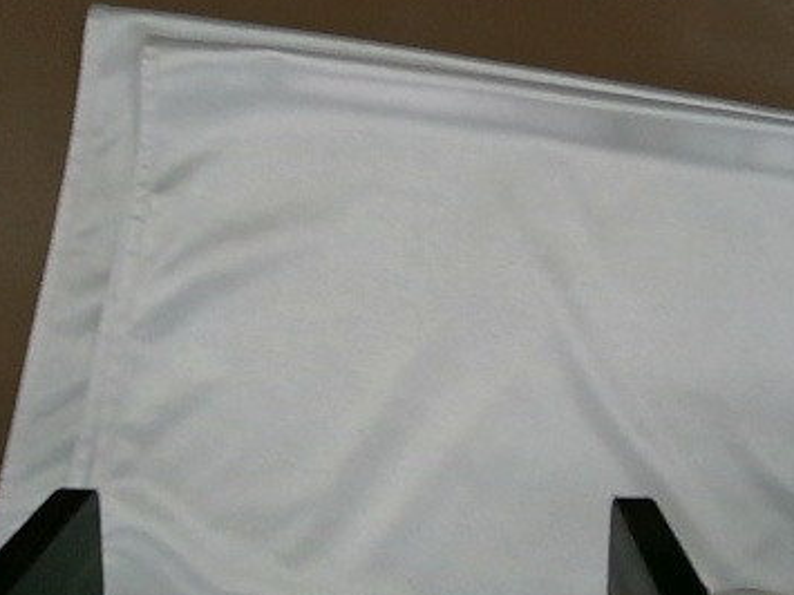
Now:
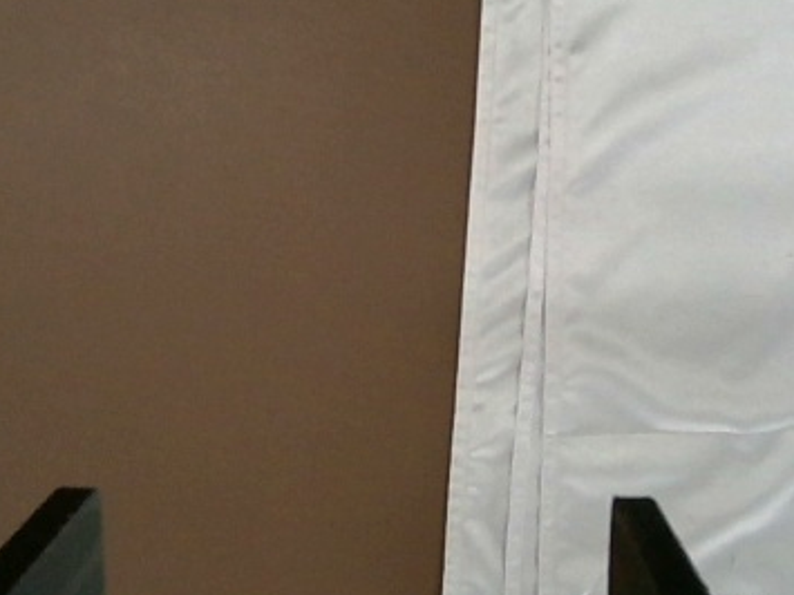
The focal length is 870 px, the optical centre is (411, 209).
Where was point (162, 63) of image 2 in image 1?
out of view
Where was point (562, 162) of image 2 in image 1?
[130, 302]
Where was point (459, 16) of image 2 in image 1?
[50, 145]
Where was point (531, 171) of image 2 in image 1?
[97, 308]
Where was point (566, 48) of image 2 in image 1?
[150, 187]
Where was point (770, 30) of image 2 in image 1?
[359, 193]
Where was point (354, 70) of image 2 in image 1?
out of view
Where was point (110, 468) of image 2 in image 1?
out of view
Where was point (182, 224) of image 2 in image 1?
out of view
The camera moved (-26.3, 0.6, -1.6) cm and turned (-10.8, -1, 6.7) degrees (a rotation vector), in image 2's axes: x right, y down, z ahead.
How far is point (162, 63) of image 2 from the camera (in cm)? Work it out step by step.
Match in image 1: out of view, so can't triangulate
Depth ≈ 56.4 cm
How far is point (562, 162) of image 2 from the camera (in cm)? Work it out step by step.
Match in image 1: (130, 302)
Lens distortion: small
With the camera's turn undone = (130, 302) rotated by (10.8, 1, -6.7) degrees = (151, 169)
Parallax in x = 151 - 562 = -411 px
Pixels from centre = 151 - 411 = -260 px
Depth = (focal length · move right - pixels from centre · move ahead) / parallax = (870 · (-26.3) - (-260) · (-1.6)) / (-411) = (-22881 - 416) / (-411) = -23297 / (-411) = 56.7 cm
